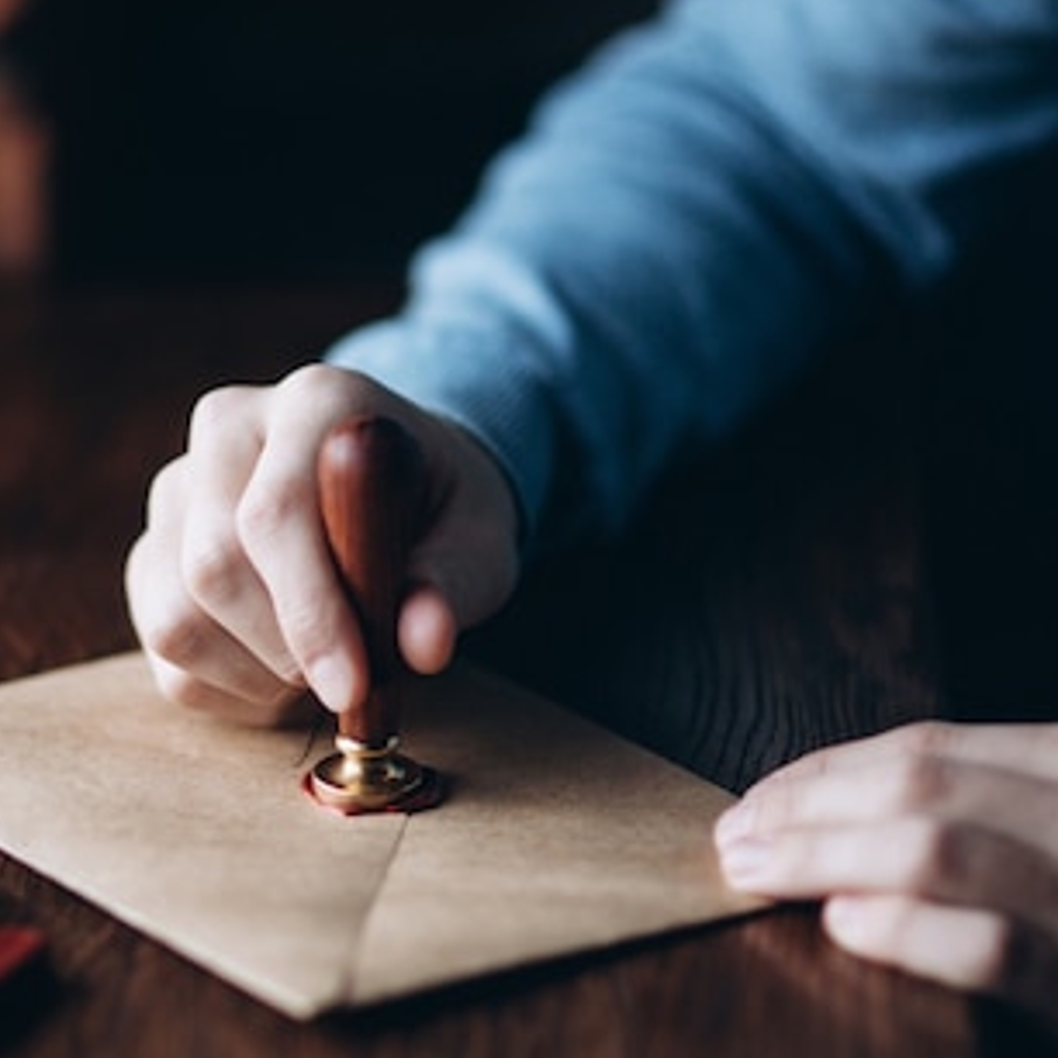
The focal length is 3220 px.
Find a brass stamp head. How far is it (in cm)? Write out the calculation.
Pixel: (371, 779)
Edge pixels: (305, 776), (444, 786)
Span in pixels = √((444 - 305)² + (786 - 776)²) = 139 px
Real span ≈ 3.1 cm
Depth = focal length · real span / span in pixels = 3220 · 3.1 / 139 = 71.8 cm
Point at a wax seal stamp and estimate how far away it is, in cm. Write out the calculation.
Pixel: (375, 592)
Edge pixels: (371, 416), (375, 810)
Span in pixels = √((375 - 371)² + (810 - 416)²) = 394 px
Real span ≈ 8.7 cm
Depth = focal length · real span / span in pixels = 3220 · 8.7 / 394 = 71.1 cm
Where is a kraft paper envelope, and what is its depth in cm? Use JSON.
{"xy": [299, 862], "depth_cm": 68.5}
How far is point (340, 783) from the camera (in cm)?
71.8
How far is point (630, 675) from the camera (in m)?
0.784
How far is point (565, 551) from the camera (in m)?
0.877
